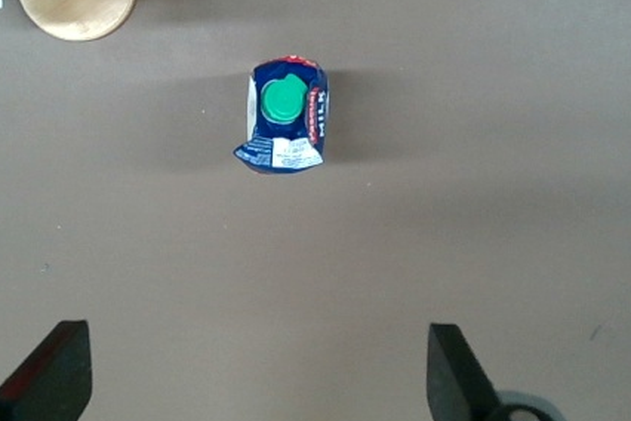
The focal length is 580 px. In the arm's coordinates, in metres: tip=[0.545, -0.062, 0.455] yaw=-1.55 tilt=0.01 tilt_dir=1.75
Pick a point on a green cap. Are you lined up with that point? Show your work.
Green cap: pixel (282, 97)
Spot straight below the gripper: (292, 160)
Offset right in the image ≈ -0.002 m
Offset up in the image ≈ 0.071 m
Image right, in the arm's axes = (cos(yaw), sin(yaw)) = (cos(-1.55), sin(-1.55)) = (0.021, -1.000)
Image up, in the arm's axes = (-sin(yaw), cos(yaw)) = (1.000, 0.021)
Move = offset right · image right + offset up · image up = -0.002 · (0.021, -1.000) + 0.071 · (1.000, 0.021) = (0.071, 0.003) m
Goal = tip + move = (0.545, -0.062) + (0.071, 0.003) = (0.616, -0.059) m
Distance to move = √(0.071² + 0.003²) = 0.071 m
Lined up (within 0.02 m)? 0.071 ≥ 0.02, so no
